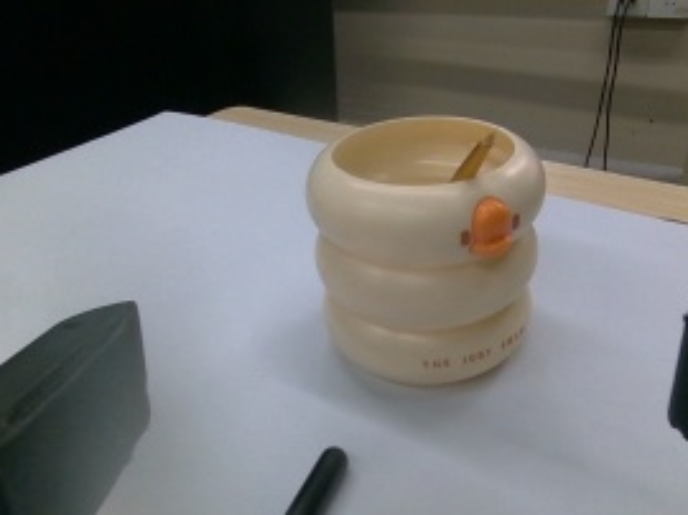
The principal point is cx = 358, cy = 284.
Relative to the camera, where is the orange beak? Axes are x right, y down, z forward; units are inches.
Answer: [1.9, -0.8, 8.0]
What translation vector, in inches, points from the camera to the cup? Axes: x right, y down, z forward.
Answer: [1.0, -0.5, 8.1]
